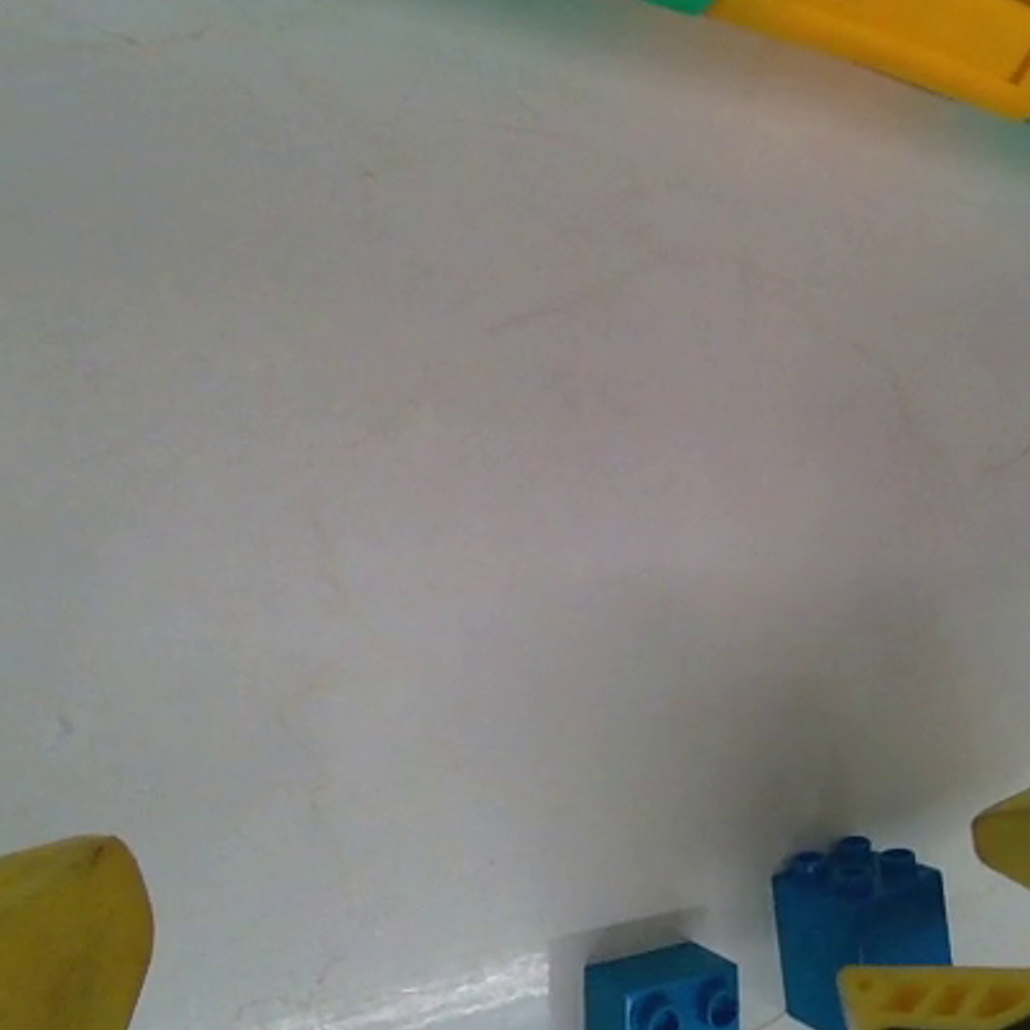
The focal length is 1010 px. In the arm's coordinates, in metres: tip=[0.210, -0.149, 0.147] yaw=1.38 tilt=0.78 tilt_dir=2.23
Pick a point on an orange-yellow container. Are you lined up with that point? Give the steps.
Orange-yellow container: at (980, 6)
Going straight down, the gripper lands at: (291, 748)
Offset right in the picture ≈ 0.160 m
Offset up in the picture ≈ 0.187 m
Picture right, in the arm's axes = (cos(yaw), sin(yaw)) = (cos(1.38), sin(1.38)) = (0.190, 0.982)
Picture up, in the arm's axes = (-sin(yaw), cos(yaw)) = (-0.982, 0.190)
Move = offset right · picture right + offset up · picture up = 0.160 · (0.190, 0.982) + 0.187 · (-0.982, 0.190) = (-0.153, 0.193) m
New position = tip + move = (0.210, -0.149) + (-0.153, 0.193) = (0.057, 0.044) m
Distance to move = √((-0.153)² + 0.193²) = 0.246 m
Lined up (within 0.02 m)? 0.246 ≥ 0.02, so no
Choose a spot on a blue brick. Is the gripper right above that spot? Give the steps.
Blue brick: at (664, 1010)
Going straight down, the gripper lands at: (291, 748)
Offset right in the picture ≈ 0.076 m
Offset up in the picture ≈ -0.061 m
Picture right, in the arm's axes = (cos(yaw), sin(yaw)) = (cos(1.38), sin(1.38)) = (0.190, 0.982)
Picture up, in the arm's axes = (-sin(yaw), cos(yaw)) = (-0.982, 0.190)
Move = offset right · picture right + offset up · picture up = 0.076 · (0.190, 0.982) + (-0.061) · (-0.982, 0.190) = (0.074, 0.063) m
New position = tip + move = (0.210, -0.149) + (0.074, 0.063) = (0.284, -0.086) m
Distance to move = √(0.074² + 0.063²) = 0.097 m
Lined up (within 0.02 m)? 0.097 ≥ 0.02, so no
